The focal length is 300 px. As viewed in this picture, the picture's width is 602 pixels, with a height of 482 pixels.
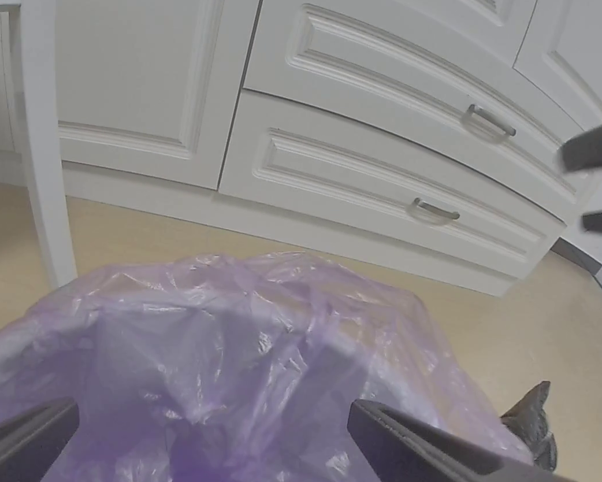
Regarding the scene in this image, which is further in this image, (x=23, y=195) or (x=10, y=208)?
(x=23, y=195)

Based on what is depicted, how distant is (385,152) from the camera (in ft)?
1.628

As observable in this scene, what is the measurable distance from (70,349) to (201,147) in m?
0.415

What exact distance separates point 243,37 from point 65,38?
0.267 m

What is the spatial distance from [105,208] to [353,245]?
49.6cm

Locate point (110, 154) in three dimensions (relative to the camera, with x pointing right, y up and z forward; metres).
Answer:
(-0.312, 0.155, 0.425)

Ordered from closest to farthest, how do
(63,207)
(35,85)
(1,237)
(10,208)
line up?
(35,85) < (63,207) < (1,237) < (10,208)

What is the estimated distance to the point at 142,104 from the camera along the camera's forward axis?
391 mm

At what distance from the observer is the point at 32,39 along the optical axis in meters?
0.118

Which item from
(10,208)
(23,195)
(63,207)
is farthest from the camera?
(23,195)

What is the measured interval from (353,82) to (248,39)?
6.25 inches

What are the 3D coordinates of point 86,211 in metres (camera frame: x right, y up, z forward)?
(-0.390, 0.061, 0.458)

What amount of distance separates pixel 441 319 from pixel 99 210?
2.342ft

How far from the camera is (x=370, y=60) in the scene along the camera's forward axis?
0.400m

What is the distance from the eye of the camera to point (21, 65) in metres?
0.121

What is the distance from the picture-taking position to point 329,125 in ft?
1.502

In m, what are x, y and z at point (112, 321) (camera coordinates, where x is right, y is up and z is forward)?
(-0.073, -0.032, 0.100)

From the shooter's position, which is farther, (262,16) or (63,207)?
(262,16)

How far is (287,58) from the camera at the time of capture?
1.270 feet

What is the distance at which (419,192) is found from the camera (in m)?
0.552

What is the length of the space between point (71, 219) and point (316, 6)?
52.0 centimetres

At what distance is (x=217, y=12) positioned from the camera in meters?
0.335

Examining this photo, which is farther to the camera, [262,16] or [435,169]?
[435,169]
